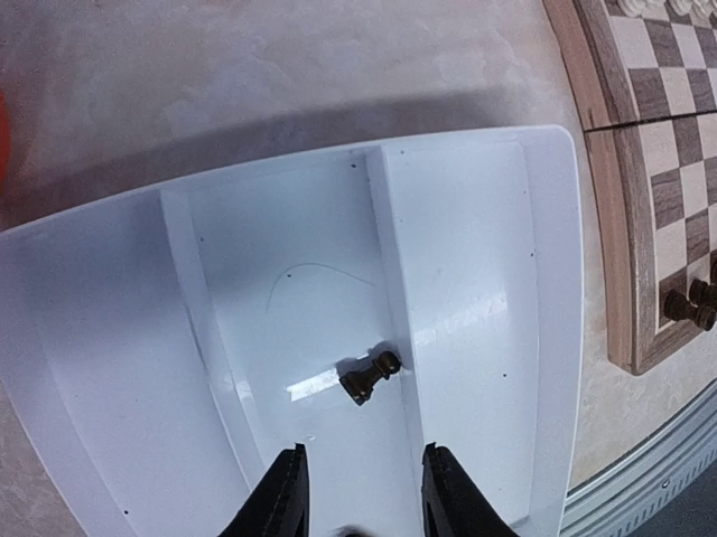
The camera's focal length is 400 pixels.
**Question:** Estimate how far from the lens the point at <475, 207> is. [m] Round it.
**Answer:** 0.18

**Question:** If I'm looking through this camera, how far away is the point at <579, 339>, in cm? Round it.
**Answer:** 19

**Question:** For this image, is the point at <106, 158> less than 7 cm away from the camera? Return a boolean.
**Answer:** false

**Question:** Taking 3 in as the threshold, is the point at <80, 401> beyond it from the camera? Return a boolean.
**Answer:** true

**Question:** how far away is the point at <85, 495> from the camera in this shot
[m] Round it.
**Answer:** 0.17

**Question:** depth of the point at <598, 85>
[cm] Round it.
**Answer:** 16

